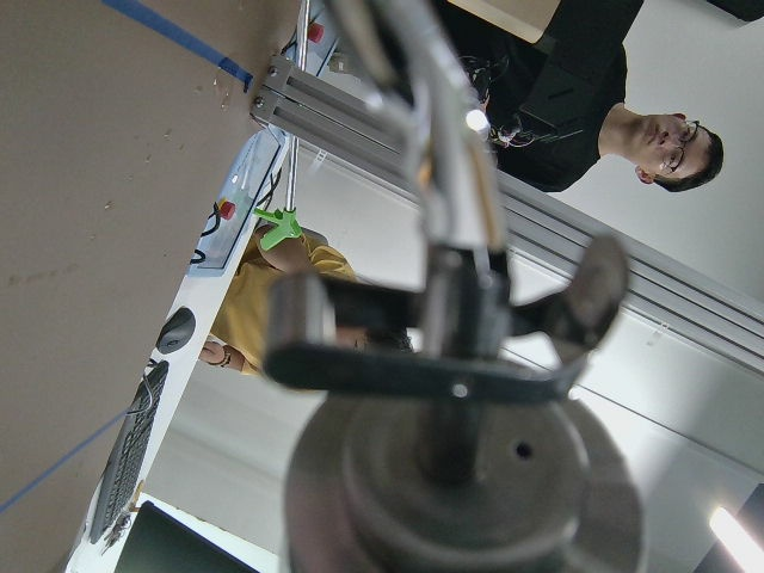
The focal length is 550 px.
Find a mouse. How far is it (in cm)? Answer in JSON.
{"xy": [176, 333], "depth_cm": 100.7}
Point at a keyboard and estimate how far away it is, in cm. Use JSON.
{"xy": [123, 466], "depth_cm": 109.4}
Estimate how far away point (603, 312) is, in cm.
16.0
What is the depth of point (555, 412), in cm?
18.4
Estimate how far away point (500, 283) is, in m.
0.16
